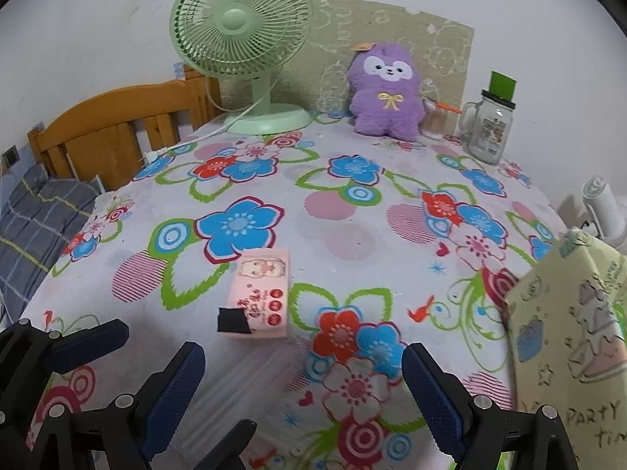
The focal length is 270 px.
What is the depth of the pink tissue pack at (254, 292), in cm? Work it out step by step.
Actual span ≈ 4.0 cm
Endpoints: (229, 292), (288, 294)
Span in the image = sqrt((288 - 229)^2 + (294 - 292)^2) = 59 px
Distance = focal length * actual span / span in the image = 270 * 4.0 / 59 = 18.3 cm
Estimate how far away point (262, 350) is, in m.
0.17
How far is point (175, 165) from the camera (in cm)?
34.5
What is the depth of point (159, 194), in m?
0.29
